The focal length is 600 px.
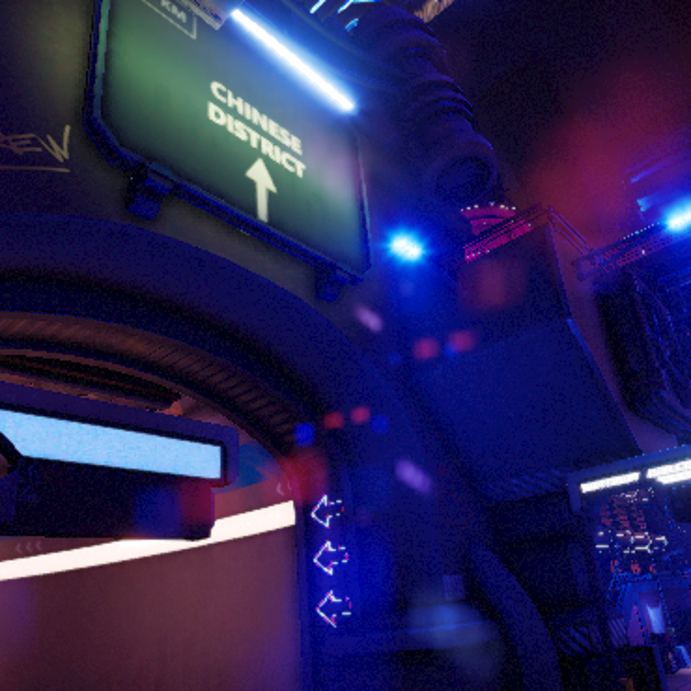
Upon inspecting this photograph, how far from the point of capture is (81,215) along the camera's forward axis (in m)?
11.2

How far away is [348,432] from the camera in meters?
17.8

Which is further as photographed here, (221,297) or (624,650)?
(624,650)

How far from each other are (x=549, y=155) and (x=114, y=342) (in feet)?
250

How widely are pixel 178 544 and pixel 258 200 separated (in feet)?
50.2

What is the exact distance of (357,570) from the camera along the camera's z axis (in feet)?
54.5

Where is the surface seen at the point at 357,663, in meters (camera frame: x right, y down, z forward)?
(0.36, 8.65, 15.59)

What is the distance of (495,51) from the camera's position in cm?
7681

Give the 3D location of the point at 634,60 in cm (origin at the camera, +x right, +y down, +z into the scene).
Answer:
(3763, -3658, 7761)

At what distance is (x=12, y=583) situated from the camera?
25.9m

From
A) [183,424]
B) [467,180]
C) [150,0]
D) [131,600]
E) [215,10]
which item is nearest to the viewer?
[183,424]

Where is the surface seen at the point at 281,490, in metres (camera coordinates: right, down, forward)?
(-2.11, 4.96, 20.11)

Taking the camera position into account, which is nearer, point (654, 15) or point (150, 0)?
point (150, 0)

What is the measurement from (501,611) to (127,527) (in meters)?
11.3

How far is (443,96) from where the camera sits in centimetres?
1954

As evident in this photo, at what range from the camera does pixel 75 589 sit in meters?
24.7

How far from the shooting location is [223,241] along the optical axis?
44.8 ft

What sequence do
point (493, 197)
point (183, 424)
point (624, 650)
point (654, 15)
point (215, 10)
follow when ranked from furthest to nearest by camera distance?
1. point (654, 15)
2. point (493, 197)
3. point (624, 650)
4. point (215, 10)
5. point (183, 424)

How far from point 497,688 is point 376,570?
4.35 m

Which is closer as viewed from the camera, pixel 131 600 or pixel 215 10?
pixel 215 10

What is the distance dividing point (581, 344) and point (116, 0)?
41.2 ft

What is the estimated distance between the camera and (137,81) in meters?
12.6

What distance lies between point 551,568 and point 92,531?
13.9 meters
